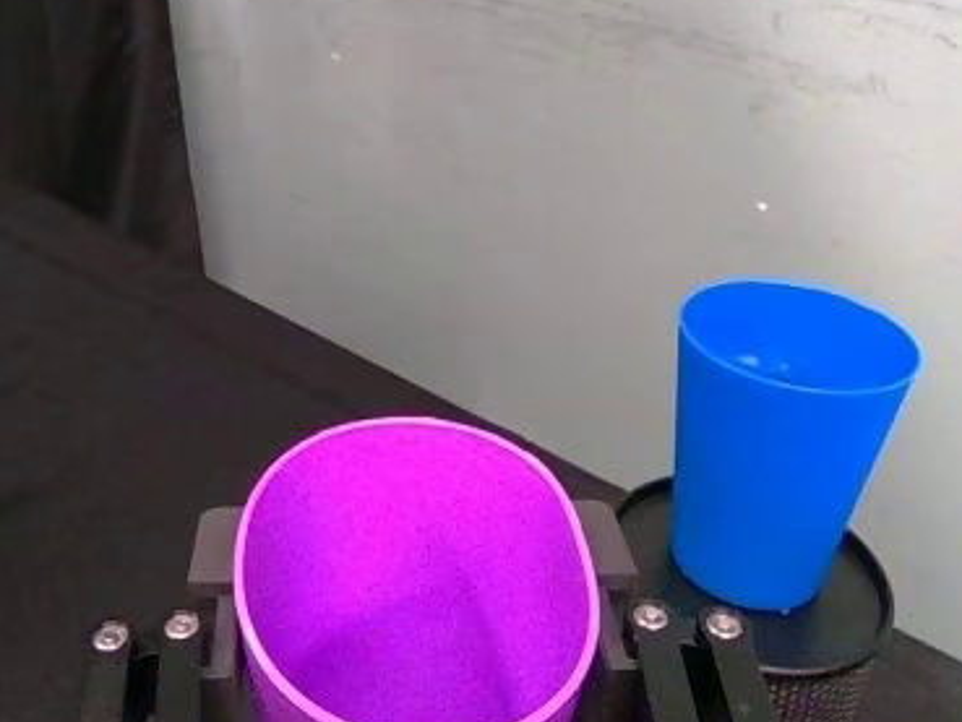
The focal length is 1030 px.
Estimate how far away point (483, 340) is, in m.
0.939
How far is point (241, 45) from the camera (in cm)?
104.6
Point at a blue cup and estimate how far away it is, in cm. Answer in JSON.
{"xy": [767, 433], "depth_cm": 26.9}
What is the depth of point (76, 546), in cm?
45.4
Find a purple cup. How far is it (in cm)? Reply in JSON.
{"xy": [415, 582], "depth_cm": 16.9}
